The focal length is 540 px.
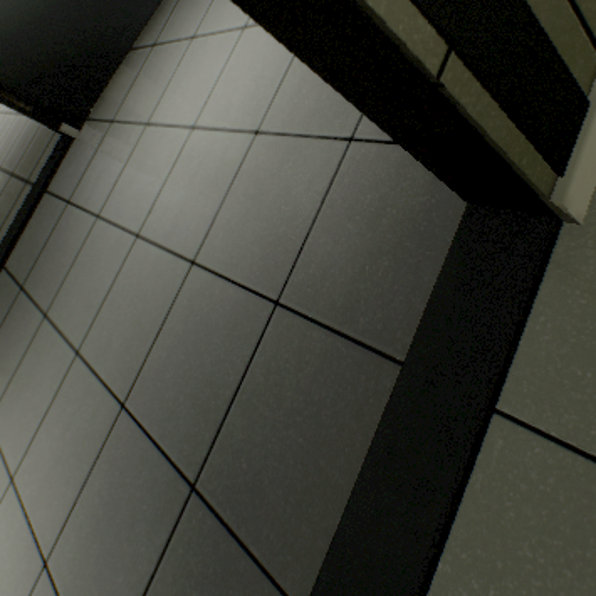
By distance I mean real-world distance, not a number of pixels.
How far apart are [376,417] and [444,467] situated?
198mm

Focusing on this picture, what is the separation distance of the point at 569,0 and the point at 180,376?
4.57 ft

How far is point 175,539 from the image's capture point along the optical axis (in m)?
1.47

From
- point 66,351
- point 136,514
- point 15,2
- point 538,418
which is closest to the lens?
point 538,418

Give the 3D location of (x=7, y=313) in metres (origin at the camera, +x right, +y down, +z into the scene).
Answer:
(-1.49, 0.04, 3.02)

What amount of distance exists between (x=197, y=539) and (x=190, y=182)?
122 cm

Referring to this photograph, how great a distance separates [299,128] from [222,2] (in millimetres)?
1292

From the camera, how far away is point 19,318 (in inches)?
113

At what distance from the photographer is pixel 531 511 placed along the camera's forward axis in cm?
87

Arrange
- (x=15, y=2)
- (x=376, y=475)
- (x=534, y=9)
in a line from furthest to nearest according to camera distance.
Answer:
(x=15, y=2) > (x=376, y=475) > (x=534, y=9)

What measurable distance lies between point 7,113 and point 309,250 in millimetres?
5027

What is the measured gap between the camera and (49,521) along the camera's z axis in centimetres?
195

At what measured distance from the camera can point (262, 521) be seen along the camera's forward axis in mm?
1278

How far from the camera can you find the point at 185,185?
82.5 inches

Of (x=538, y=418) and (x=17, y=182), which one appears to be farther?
(x=17, y=182)

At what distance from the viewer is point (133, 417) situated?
1.80m

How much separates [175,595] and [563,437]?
3.26 ft

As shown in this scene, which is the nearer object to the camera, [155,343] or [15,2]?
[155,343]

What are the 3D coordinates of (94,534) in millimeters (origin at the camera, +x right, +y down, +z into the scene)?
(-565, 653, 1735)

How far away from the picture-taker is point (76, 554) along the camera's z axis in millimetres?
1769

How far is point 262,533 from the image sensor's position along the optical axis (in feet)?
4.16

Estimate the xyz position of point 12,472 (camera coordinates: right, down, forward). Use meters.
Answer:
(-1.05, 0.62, 2.28)

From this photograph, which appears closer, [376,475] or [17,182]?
[376,475]
